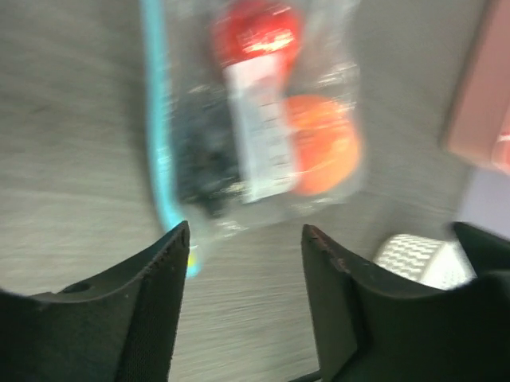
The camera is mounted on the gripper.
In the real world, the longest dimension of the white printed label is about 88 millimetres.
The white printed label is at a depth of 205 millimetres.
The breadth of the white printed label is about 35 millimetres.
